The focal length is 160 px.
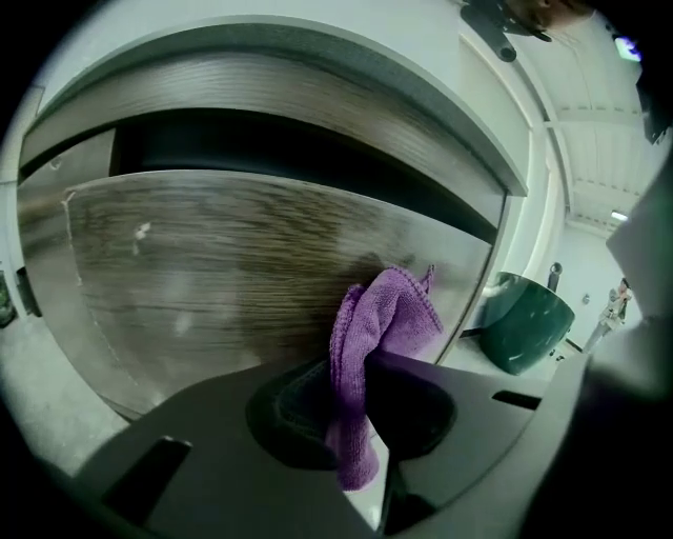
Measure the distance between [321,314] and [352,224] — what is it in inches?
2.28

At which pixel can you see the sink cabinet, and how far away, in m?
(231,253), 0.069 m

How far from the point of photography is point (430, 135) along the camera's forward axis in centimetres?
9.0

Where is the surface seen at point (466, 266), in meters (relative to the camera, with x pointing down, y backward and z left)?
(-0.003, -0.145, -0.137)

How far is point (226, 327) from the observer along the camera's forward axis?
3.12 inches

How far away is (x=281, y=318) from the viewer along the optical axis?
90mm

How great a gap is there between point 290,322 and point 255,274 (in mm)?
37

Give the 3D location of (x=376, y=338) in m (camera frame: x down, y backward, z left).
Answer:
(0.044, -0.095, -0.024)

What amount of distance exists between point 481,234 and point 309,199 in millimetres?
190

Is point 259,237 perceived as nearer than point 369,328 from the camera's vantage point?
Yes

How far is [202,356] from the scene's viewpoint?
0.079 m

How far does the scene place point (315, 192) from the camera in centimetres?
7.5

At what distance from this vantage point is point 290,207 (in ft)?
0.240

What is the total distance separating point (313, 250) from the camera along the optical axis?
0.084 meters

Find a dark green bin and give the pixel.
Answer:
(526, 316)

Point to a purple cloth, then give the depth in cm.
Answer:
(384, 316), 10.1 cm

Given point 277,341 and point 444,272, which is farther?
point 444,272

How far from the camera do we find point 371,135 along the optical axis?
0.085 metres

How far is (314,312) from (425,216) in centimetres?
10.2

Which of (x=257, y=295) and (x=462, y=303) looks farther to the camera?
(x=462, y=303)
